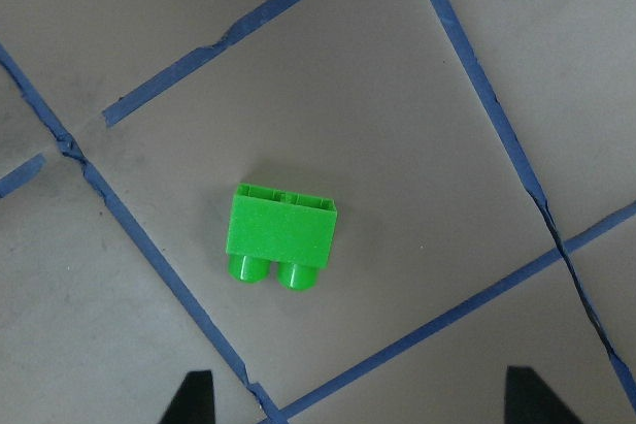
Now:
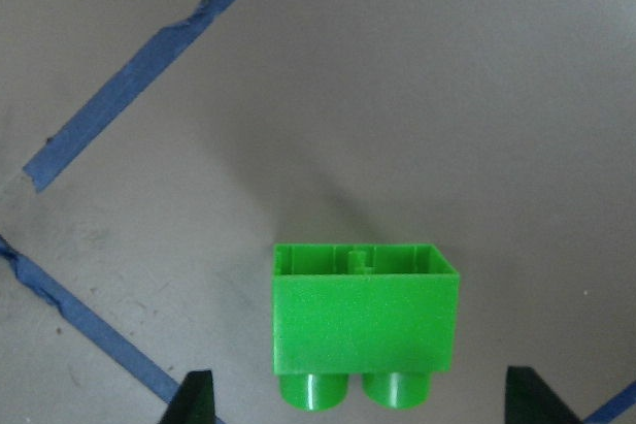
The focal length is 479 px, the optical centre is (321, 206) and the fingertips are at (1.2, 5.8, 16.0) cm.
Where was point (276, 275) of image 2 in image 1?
[237, 196]
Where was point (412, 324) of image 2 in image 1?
[308, 235]
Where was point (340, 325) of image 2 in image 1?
[268, 229]
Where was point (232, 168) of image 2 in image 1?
[222, 134]
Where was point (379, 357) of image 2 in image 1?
[287, 252]
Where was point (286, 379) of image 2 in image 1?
[231, 257]
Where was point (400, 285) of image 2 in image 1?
[305, 212]
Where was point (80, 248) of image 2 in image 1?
[125, 165]
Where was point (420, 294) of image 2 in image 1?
[315, 219]
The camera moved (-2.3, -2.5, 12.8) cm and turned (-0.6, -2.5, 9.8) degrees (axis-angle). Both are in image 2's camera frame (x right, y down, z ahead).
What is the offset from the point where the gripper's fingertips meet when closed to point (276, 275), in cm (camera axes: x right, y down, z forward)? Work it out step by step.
In image 1: (237, 196)
Lens distortion: small
Without the rotation = (237, 196) rotated by (0.6, 2.5, -9.8) degrees = (257, 204)
Disparity in y = 204 − 275 = -71 px
Pixels from centre = 204 − 206 = -2 px
Depth = (focal length × move down − pixels from centre × move ahead) / disparity = (479 × (-2.5) − (-2) × 12.8) / (-71) = (-1197.5 − (-25.6)) / (-71) = -1171.9 / (-71) = 16.5 cm
Right of the camera = (x − centre x) × depth / focal length = (276 − 321) × 16.5 / 479 = -1.6 cm
Down from the camera = (y − centre y) × depth / focal length = (275 − 206) × 16.5 / 479 = 2.4 cm
From the fingertips = (right, down, depth) − fingertips = (-1.6, 2.4, 16.5) − (1.2, 5.8, 16.0) = (-2.8, -3.4, 0.5) cm
Would the fingertips close on that exact spot? no
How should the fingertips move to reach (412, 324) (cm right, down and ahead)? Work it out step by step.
In image 1: (308, 235)
Lens distortion: small
Without the rotation = (308, 235) rotated by (0.6, 2.5, -9.8) degrees = (333, 230)
Disparity in y = 230 − 324 = -94 px
Pixels from centre = 230 − 206 = 24 px
Depth = (focal length × move down − pixels from centre × move ahead) / disparity = (479 × (-2.5) − 24 × 12.8) / (-94) = (-1197.5 − 307.2) / (-94) = -1504.7 / (-94) = 16.0 cm
Right of the camera = (x − centre x) × depth / focal length = (412 − 321) × 16.0 / 479 = 3.0 cm
Down from the camera = (y − centre y) × depth / focal length = (324 − 206) × 16.0 / 479 = 3.9 cm
From the fingertips = (right, down, depth) − fingertips = (3.0, 3.9, 16.0) − (1.2, 5.8, 16.0) = (1.8, -1.9, 0.0) cm
Would the fingertips close on that exact spot? maybe
